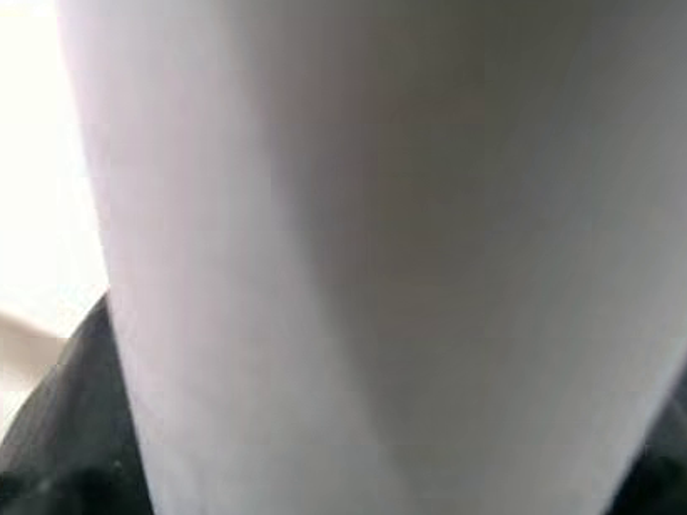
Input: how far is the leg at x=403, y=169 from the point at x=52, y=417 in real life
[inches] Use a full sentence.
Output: The straight-line distance between the point at x=52, y=417 and the leg at x=403, y=169 is 1.5in.
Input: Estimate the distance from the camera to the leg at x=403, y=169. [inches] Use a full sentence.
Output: The depth of the leg at x=403, y=169 is 1.9in.
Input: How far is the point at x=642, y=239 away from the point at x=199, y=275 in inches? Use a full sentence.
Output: The straight-line distance between the point at x=642, y=239 and the point at x=199, y=275 is 1.4in.
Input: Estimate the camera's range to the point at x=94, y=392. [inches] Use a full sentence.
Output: The camera sees the point at x=94, y=392 at a depth of 2.4in.
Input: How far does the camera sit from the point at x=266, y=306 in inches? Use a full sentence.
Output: The camera's distance to the point at x=266, y=306 comes out to 2.2in.
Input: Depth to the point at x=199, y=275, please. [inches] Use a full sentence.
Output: The picture puts the point at x=199, y=275 at a depth of 2.2in.
